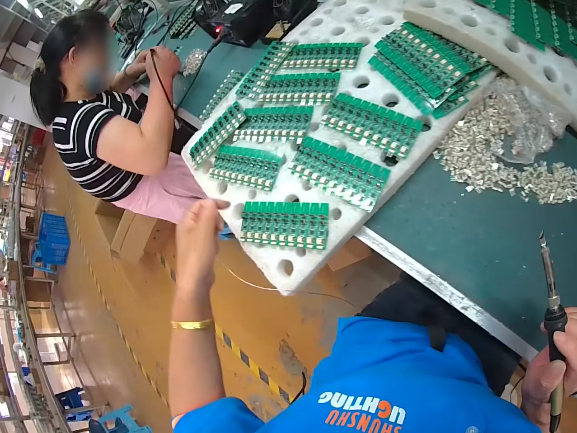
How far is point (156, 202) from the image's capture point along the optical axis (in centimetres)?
86.5

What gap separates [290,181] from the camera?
40.7 centimetres

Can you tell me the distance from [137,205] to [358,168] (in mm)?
781

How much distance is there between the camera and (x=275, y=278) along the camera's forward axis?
1.294ft

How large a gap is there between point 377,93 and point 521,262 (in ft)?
1.06

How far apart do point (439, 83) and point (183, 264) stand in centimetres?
40.6

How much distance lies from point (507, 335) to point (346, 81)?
0.45 meters

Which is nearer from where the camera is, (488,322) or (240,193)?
(488,322)

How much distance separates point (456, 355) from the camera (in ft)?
1.04

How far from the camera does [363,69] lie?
0.39m

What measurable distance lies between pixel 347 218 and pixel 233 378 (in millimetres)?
1386

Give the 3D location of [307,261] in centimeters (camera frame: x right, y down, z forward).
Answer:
(2.6, 6.1, 37.5)

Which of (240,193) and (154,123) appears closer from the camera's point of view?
(240,193)

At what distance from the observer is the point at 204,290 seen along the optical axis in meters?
0.32

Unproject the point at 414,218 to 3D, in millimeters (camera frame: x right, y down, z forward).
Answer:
(171, 3, 351)

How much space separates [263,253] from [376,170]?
0.20m

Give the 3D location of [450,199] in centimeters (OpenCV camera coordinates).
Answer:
(21.9, -2.4, 33.1)

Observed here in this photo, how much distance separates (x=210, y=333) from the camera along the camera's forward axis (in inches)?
12.66

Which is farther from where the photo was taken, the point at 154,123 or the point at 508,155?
the point at 154,123

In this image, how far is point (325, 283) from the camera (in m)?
1.14

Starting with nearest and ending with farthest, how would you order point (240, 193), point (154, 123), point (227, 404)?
point (227, 404), point (240, 193), point (154, 123)

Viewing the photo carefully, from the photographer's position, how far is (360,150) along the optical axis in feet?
1.20

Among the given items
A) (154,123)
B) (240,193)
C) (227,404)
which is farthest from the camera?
(154,123)
